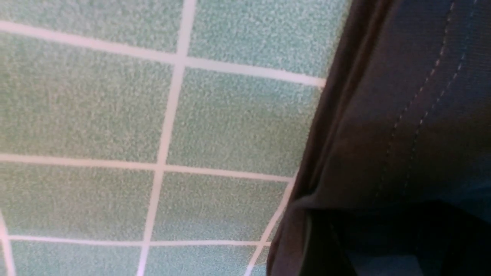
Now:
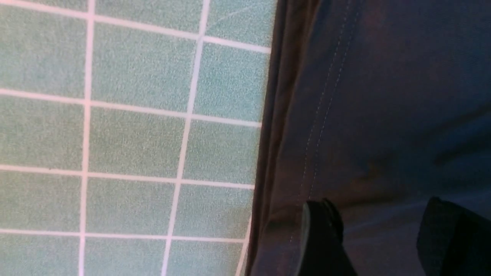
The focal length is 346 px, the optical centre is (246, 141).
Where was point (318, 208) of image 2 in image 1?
on the gripper
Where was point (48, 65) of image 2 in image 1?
out of view
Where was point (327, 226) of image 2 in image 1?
on the gripper
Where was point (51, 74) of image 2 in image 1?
out of view
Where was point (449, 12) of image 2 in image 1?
out of view
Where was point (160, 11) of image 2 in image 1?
out of view
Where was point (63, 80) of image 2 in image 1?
out of view
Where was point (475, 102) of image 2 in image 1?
out of view
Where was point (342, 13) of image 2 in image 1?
out of view
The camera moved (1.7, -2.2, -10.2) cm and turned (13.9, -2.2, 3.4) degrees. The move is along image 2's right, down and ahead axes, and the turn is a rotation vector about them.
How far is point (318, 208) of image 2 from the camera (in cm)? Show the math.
Match in image 1: it moves with the camera, so can't triangulate
Depth ≈ 10.8 cm
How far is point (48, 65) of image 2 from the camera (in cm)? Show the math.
Match in image 1: out of view, so can't triangulate
Depth ≈ 15.2 cm
